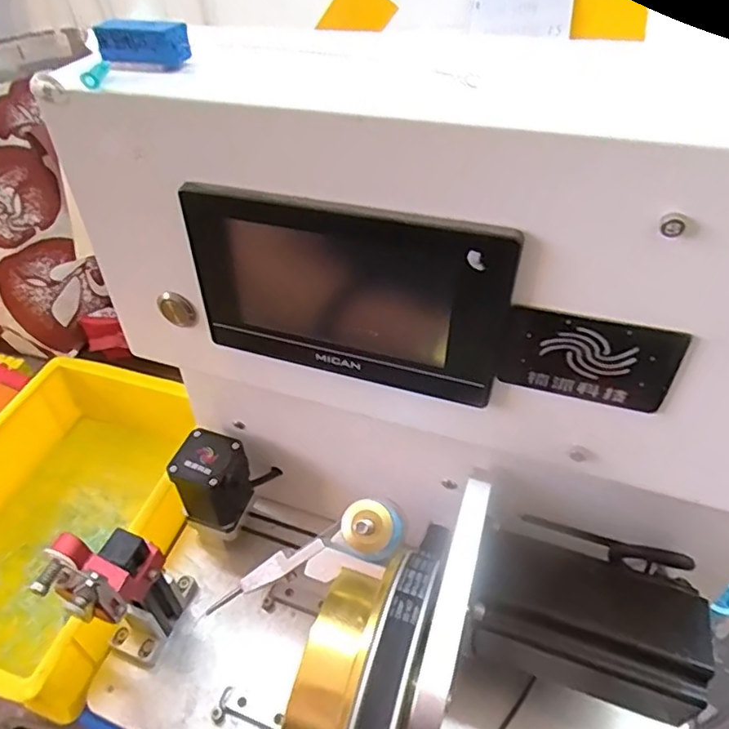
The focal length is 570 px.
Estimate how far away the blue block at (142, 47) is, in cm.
23.2
